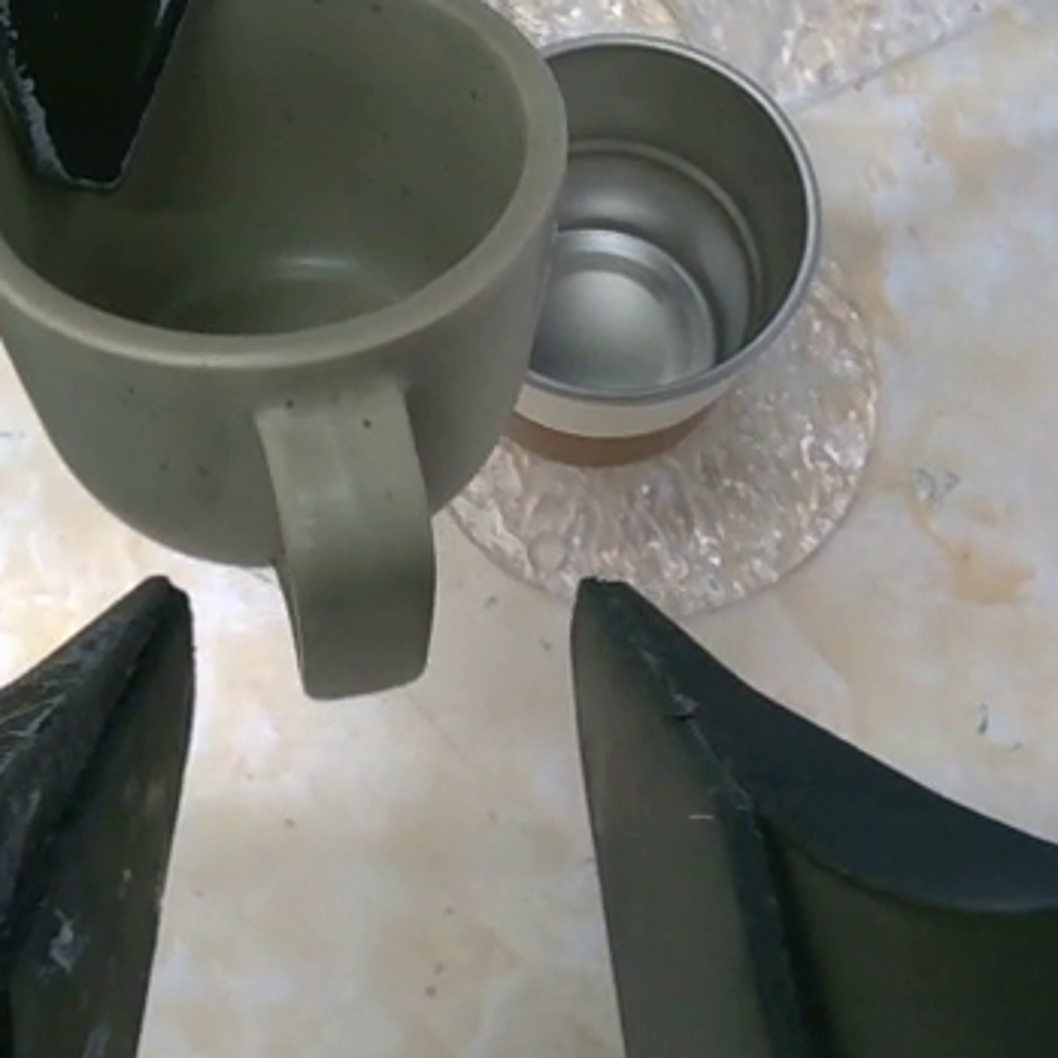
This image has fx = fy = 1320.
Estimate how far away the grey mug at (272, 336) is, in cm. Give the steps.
Physical span ≈ 5.8 cm
Edge pixels: (56, 444), (558, 195)
Apparent span = √((558 - 56)² + (444 - 195)²) = 560 px
Depth = focal length × physical span / apparent span = 1320 × 5.8 / 560 = 13.7 cm
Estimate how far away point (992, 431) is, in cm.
32.7
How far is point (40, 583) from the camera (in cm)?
33.3
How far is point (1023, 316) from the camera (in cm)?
33.4
